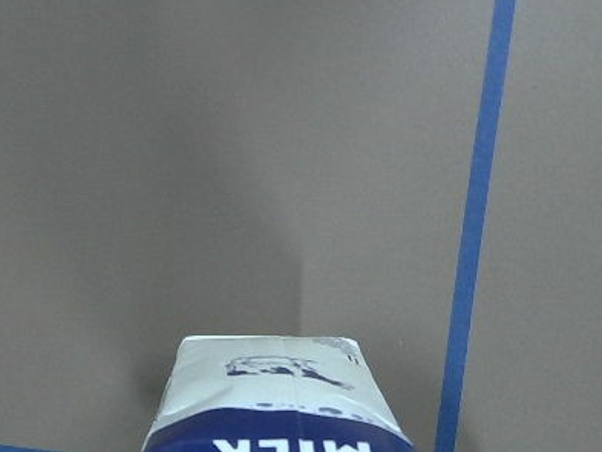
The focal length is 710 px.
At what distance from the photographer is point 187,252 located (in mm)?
341

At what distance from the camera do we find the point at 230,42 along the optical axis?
0.341m

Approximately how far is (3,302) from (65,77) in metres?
0.112

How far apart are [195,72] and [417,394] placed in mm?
191

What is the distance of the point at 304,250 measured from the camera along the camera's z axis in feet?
1.139

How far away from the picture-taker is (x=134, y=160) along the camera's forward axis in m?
0.337

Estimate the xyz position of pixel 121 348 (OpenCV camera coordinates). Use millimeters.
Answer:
(-87, 59, 339)

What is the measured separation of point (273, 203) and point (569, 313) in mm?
156

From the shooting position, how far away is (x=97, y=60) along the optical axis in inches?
13.16

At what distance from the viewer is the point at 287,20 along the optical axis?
0.343 m

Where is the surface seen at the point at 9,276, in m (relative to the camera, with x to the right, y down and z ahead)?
(-0.140, 0.024, 0.333)

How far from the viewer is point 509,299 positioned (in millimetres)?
359

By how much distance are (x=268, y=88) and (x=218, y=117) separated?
2.8 centimetres

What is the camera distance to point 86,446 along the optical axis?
1.112ft

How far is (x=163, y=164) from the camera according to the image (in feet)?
1.112

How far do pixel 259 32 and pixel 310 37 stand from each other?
0.080 ft

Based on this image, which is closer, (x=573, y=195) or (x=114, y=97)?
(x=114, y=97)

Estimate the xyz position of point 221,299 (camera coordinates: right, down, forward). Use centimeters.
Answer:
(-3.9, 3.6, 34.4)

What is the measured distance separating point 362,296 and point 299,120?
0.091m

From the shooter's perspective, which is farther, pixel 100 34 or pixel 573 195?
pixel 573 195
